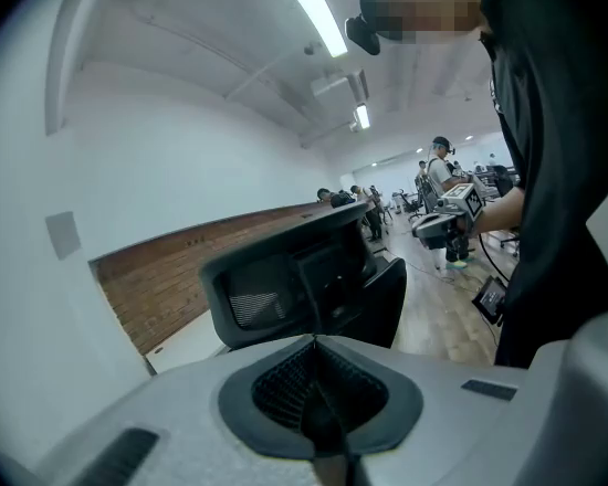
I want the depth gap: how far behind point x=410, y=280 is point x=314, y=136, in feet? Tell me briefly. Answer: Roughly 5.8 feet.
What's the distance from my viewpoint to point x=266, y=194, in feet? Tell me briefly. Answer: The camera is 7.3 feet from point x=266, y=194.
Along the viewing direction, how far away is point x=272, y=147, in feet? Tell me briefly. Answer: It's 8.5 feet away.
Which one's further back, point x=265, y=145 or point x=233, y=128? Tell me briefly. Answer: Point x=265, y=145, by depth.
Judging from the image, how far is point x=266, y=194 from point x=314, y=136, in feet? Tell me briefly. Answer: approx 8.1 feet
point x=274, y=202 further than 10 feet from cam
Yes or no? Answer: No.
